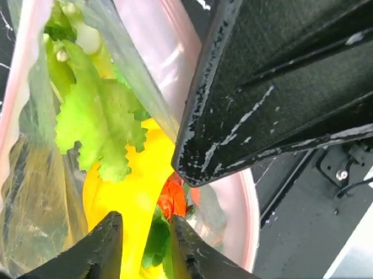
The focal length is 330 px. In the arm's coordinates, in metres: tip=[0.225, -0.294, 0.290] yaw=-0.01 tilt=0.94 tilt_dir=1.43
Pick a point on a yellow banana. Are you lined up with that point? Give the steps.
Yellow banana: pixel (134, 180)
Spot straight below the gripper: (138, 213)
Offset right in the picture ≈ -0.002 m
Offset up in the picture ≈ 0.018 m
Picture right, in the arm's axes = (cos(yaw), sin(yaw)) = (cos(-0.01), sin(-0.01)) = (1.000, -0.010)
Picture up, in the arm's axes = (-sin(yaw), cos(yaw)) = (0.010, 1.000)
Move = offset right × picture right + offset up × picture up = -0.002 × (1.000, -0.010) + 0.018 × (0.010, 1.000) = (-0.002, 0.018) m
New position = tip + move = (0.225, -0.294) + (-0.002, 0.018) = (0.223, -0.276) m
Distance to move = √((-0.002)² + 0.018²) = 0.018 m
Lined up (within 0.02 m)? 0.018 < 0.02, so yes
